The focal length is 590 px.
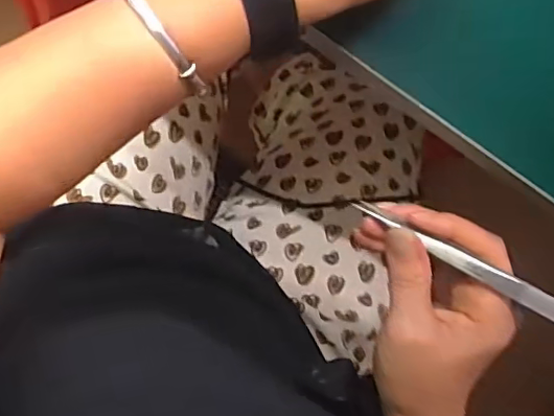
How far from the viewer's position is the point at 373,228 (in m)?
0.36

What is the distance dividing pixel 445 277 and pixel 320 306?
0.21 m

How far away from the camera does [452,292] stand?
14.09 inches

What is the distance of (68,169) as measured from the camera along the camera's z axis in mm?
242

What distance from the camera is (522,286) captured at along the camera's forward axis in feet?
1.06

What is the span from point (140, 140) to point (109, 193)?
0.193 ft

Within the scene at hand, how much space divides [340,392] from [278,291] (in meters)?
0.14

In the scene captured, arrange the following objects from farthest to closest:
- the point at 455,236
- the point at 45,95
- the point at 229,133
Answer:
the point at 229,133
the point at 455,236
the point at 45,95

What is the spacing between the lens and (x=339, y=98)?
25.68 inches

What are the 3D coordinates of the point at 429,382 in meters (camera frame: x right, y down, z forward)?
(0.080, 0.094, 0.349)

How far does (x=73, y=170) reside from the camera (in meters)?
0.25

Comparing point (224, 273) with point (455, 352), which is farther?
point (224, 273)

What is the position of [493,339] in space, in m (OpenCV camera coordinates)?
(0.109, 0.067, 0.336)

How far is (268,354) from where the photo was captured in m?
0.43

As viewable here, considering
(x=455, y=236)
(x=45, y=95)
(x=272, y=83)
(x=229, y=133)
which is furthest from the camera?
(x=229, y=133)

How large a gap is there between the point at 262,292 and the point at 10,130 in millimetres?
314

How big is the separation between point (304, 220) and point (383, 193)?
81 millimetres

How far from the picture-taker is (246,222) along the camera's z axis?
591 mm

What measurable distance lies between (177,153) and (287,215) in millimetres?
125

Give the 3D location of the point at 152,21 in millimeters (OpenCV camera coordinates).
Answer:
(-52, -78, 236)

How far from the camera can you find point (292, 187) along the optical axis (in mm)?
598

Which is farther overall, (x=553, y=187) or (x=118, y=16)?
(x=553, y=187)

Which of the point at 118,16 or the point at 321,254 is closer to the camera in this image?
the point at 118,16
